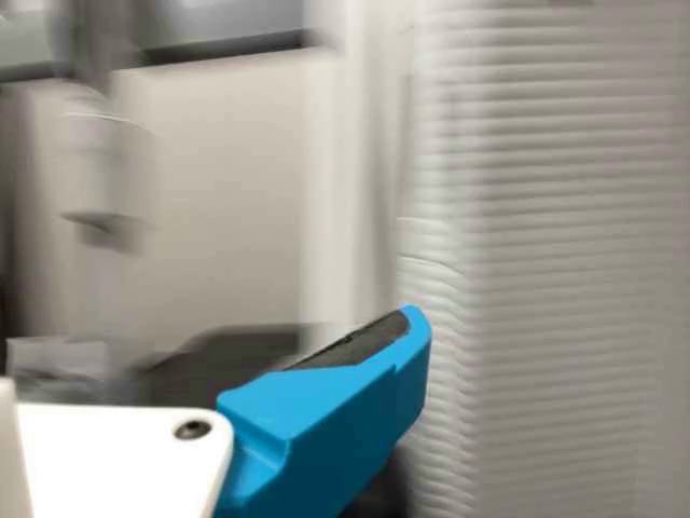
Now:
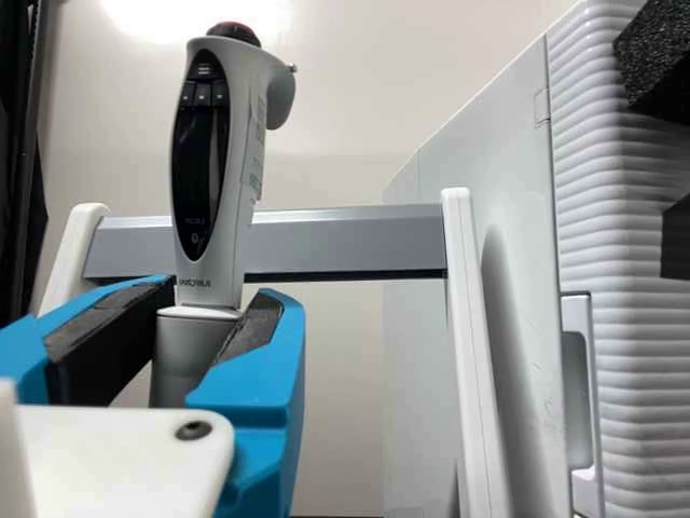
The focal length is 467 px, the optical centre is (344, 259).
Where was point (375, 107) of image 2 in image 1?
out of view
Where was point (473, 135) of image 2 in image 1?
out of view
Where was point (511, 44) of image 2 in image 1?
out of view
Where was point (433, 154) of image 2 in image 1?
out of view
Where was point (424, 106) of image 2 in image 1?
out of view
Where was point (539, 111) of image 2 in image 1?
out of view
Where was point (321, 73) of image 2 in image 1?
out of view
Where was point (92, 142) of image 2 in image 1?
out of view
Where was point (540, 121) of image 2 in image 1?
out of view
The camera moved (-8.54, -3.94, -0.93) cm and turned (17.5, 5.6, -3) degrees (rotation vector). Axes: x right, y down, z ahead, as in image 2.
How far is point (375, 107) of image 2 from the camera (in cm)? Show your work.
In image 1: out of view, so can't triangulate
Depth by eye ~ 104.4 cm
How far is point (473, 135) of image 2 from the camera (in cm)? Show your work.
In image 1: out of view, so can't triangulate
Depth by eye ~ 37.2 cm
